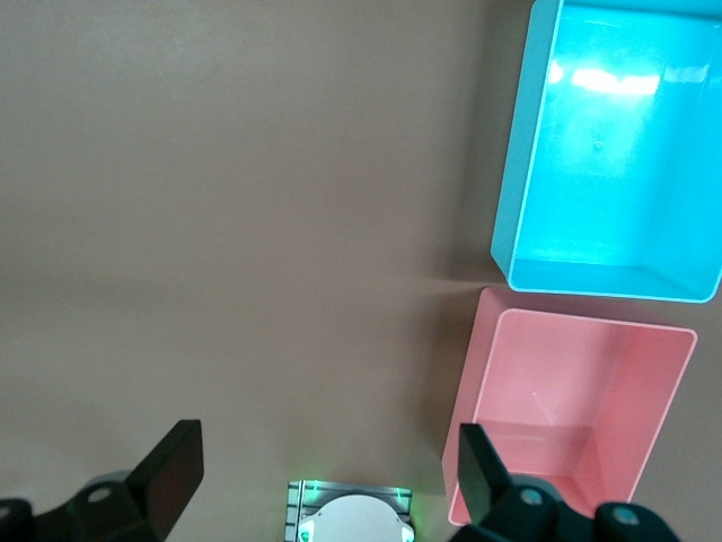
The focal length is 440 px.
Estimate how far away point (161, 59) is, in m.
0.465
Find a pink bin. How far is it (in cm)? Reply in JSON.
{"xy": [570, 378], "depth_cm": 60.6}
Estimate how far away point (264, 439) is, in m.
0.620
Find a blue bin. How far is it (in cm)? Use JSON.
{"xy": [610, 202], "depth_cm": 53.6}
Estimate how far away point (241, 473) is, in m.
0.637
